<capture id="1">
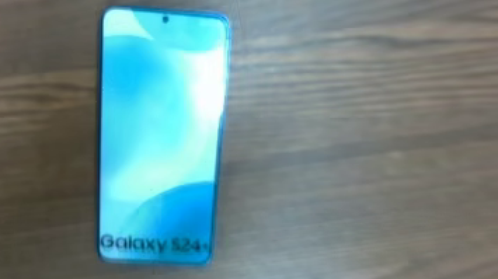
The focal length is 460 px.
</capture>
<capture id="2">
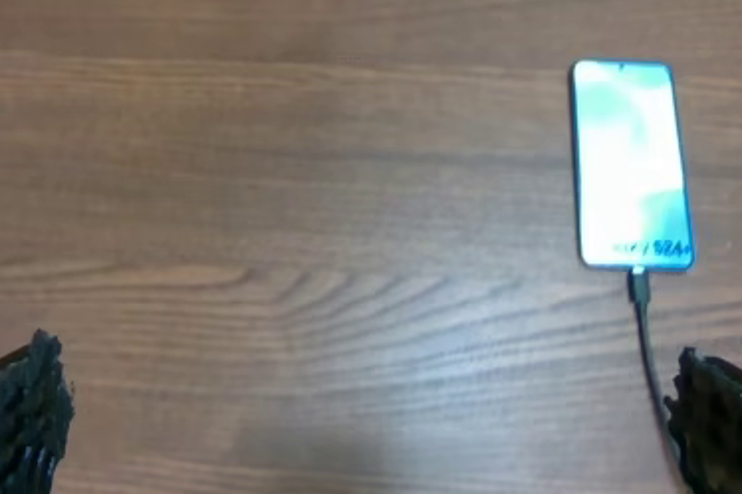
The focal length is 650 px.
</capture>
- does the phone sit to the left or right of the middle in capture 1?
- Left.
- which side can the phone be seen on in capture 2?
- Right.
